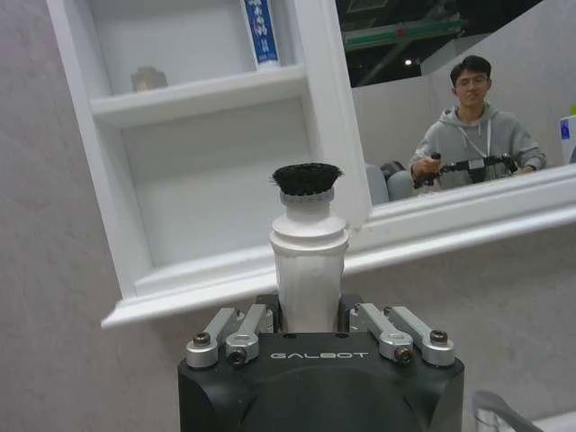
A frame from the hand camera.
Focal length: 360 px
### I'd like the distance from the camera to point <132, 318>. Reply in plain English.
Measured from the camera, point <132, 318> is 402 mm away.

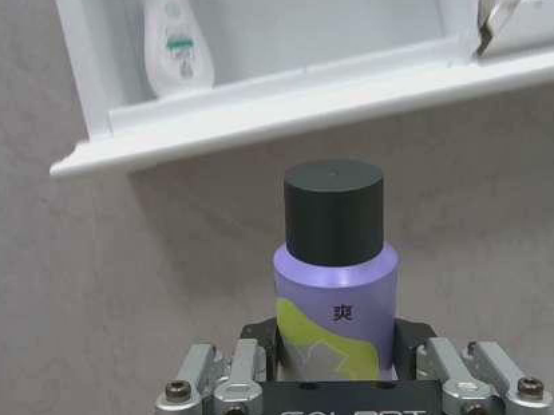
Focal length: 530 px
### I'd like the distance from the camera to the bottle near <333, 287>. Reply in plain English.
Measured from the camera, the bottle near <333, 287> is 174 mm away.

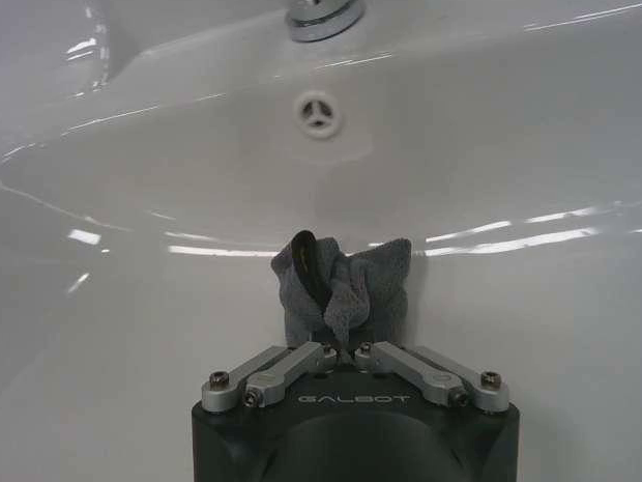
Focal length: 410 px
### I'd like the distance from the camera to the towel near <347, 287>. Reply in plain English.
Measured from the camera, the towel near <347, 287> is 205 mm away.

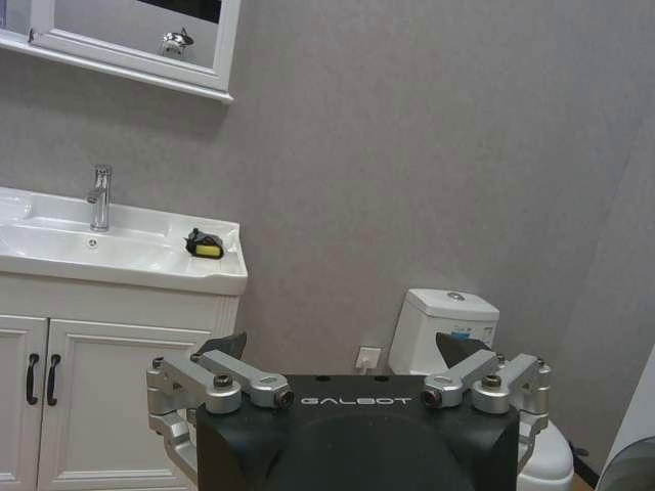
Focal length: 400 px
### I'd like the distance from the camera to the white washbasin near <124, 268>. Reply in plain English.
Measured from the camera, the white washbasin near <124, 268> is 810 mm away.

